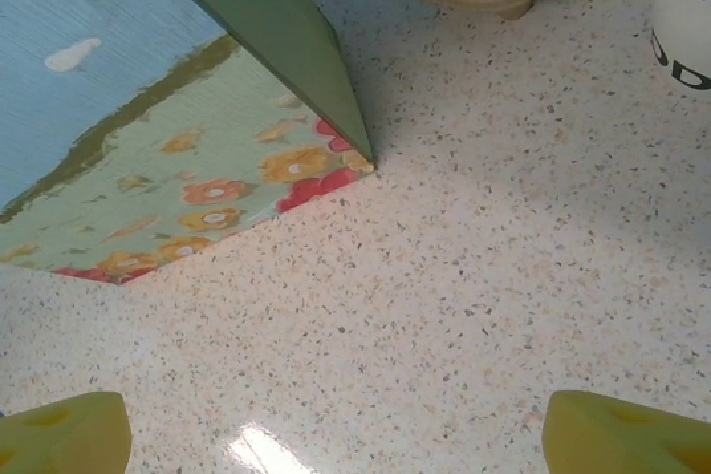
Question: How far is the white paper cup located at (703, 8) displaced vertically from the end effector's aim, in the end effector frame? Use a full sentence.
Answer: From the hand camera's perspective, the white paper cup located at (703, 8) is offset from the gripper centerline by 61 mm up.

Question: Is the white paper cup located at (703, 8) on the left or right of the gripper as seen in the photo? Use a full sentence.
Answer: For alignment with the white paper cup located at (703, 8), the direction of travel is right.

